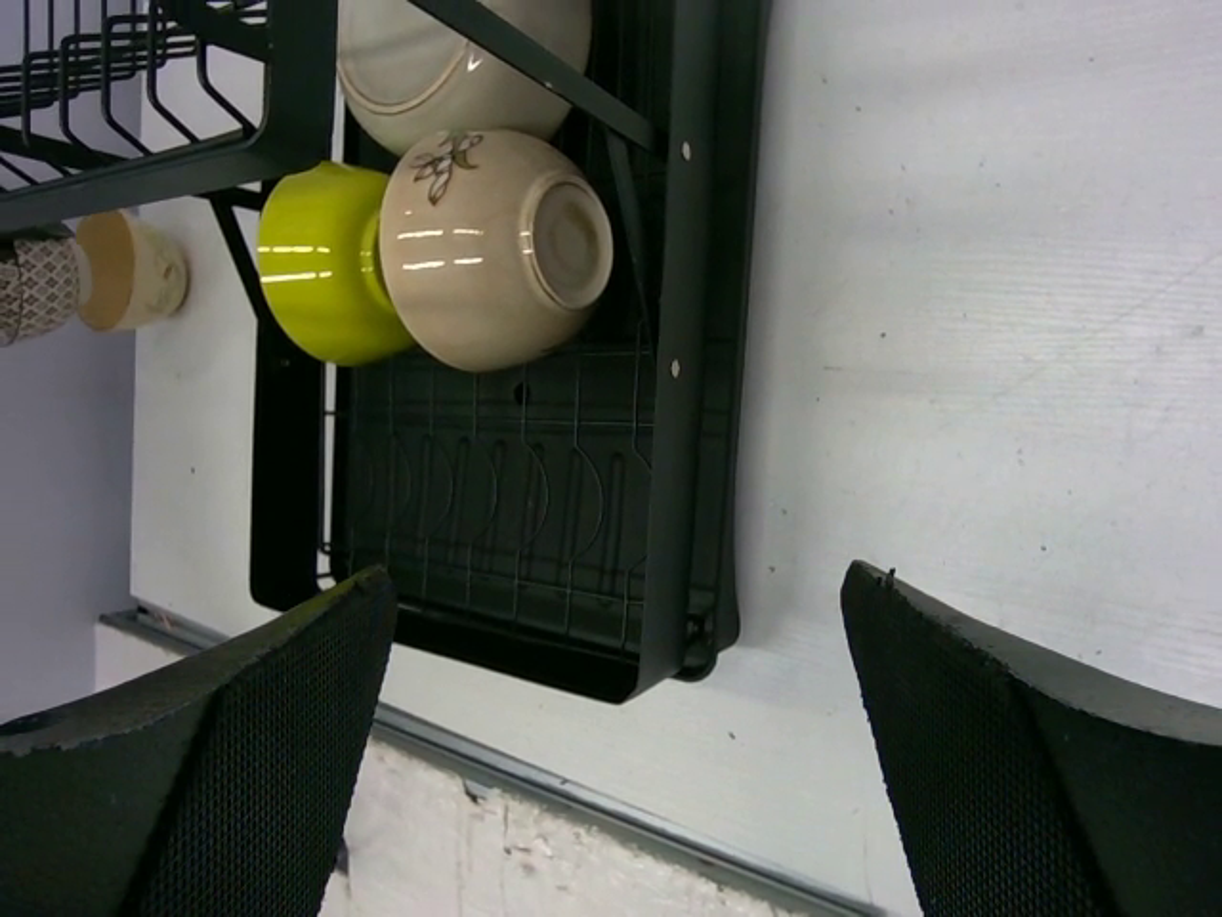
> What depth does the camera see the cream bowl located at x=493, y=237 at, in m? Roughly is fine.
0.31 meters
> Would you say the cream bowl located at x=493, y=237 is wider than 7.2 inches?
no
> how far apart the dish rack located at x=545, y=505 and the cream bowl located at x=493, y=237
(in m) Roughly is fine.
0.18 meters
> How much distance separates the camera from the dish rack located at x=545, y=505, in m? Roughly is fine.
0.45 meters
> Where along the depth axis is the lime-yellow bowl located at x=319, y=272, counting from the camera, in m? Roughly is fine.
0.37 meters
